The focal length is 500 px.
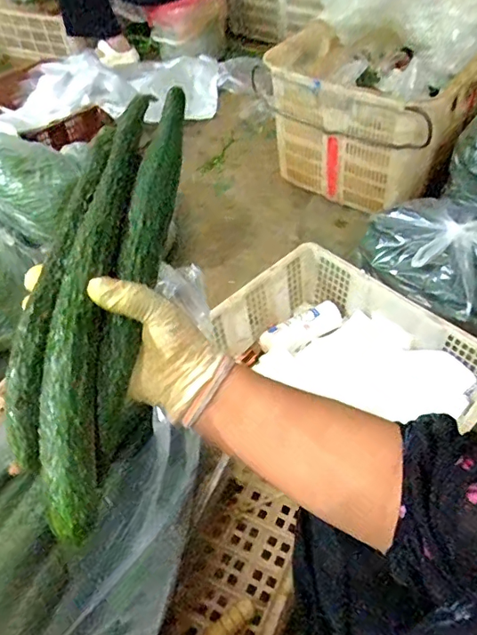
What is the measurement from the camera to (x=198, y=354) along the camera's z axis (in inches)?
15.19

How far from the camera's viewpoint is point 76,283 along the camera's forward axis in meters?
0.364

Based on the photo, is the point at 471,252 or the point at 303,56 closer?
the point at 471,252

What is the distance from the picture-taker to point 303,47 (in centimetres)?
130.7

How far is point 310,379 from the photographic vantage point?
3.447ft

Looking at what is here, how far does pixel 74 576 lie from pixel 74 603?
23mm

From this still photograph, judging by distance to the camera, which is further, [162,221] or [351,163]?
[351,163]

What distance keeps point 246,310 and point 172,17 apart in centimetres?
141.6

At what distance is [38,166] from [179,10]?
1110 mm

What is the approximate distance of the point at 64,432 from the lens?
13.26 inches

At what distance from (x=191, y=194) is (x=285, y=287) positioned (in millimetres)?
385

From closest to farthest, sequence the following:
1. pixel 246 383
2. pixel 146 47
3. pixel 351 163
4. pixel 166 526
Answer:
pixel 246 383 → pixel 166 526 → pixel 351 163 → pixel 146 47

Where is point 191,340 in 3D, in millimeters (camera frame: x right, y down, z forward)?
(-36, 17, 387)

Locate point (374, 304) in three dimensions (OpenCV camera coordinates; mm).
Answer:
(280, -27, 1040)

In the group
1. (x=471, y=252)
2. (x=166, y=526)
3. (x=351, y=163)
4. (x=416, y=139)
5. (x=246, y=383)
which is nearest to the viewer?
(x=246, y=383)

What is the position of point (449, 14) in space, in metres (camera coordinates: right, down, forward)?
(0.524, -0.751, 1.251)

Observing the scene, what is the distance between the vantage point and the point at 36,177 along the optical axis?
1101 millimetres

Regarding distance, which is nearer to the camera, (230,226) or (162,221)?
(162,221)

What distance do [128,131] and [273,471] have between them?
0.986ft

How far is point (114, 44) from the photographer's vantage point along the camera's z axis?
2.053 meters

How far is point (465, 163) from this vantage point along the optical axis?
3.796ft

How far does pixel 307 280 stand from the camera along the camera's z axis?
1147mm

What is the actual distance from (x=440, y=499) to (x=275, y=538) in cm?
42.6
